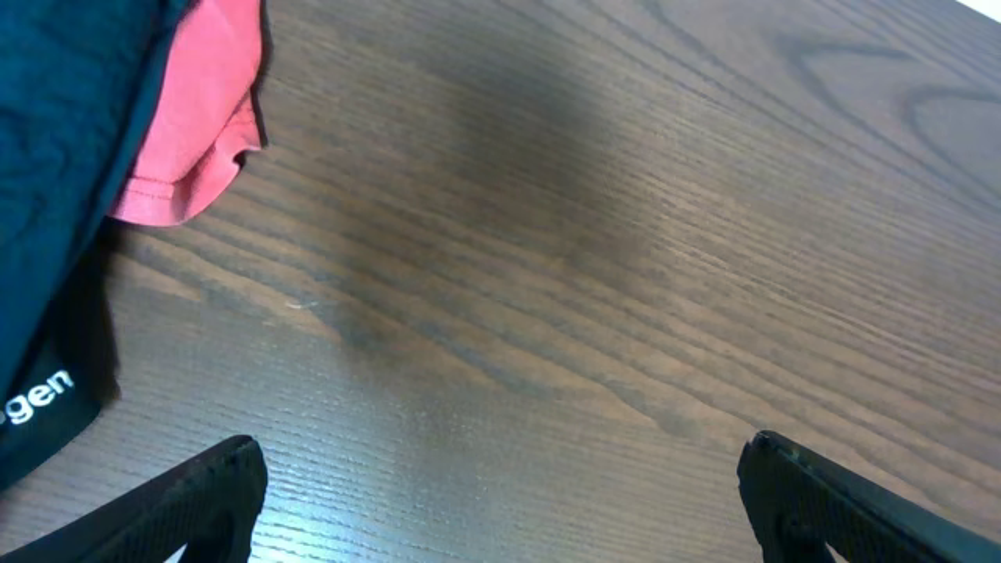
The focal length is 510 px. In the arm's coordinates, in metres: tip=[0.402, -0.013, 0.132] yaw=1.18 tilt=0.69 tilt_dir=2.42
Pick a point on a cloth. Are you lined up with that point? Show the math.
Cloth: pixel (204, 130)
Spot straight below the gripper: (421, 413)
Error right in the picture ≈ -0.095 m
Error up in the picture ≈ 0.115 m
Picture right, in the arm's axes = (cos(yaw), sin(yaw)) = (cos(1.18), sin(1.18)) = (0.381, 0.925)
Picture up, in the arm's axes = (-sin(yaw), cos(yaw)) = (-0.925, 0.381)
Move = error right × picture right + error up × picture up = -0.095 × (0.381, 0.925) + 0.115 × (-0.925, 0.381) = (-0.143, -0.044) m
Goal = tip + move = (0.402, -0.013) + (-0.143, -0.044) = (0.259, -0.057) m
Distance to move = √((-0.143)² + (-0.044)²) = 0.150 m
Lined up (within 0.02 m)? 0.150 ≥ 0.02, so no
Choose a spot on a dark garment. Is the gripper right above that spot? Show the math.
Dark garment: pixel (85, 47)
Spot straight below the gripper: (421, 413)
Error right in the picture ≈ -0.126 m
Error up in the picture ≈ 0.128 m
Picture right, in the arm's axes = (cos(yaw), sin(yaw)) = (cos(1.18), sin(1.18)) = (0.381, 0.925)
Picture up, in the arm's axes = (-sin(yaw), cos(yaw)) = (-0.925, 0.381)
Move = error right × picture right + error up × picture up = -0.126 × (0.381, 0.925) + 0.128 × (-0.925, 0.381) = (-0.166, -0.068) m
Goal = tip + move = (0.402, -0.013) + (-0.166, -0.068) = (0.236, -0.081) m
Distance to move = √((-0.166)² + (-0.068)²) = 0.179 m
Lined up (within 0.02 m)? 0.179 ≥ 0.02, so no
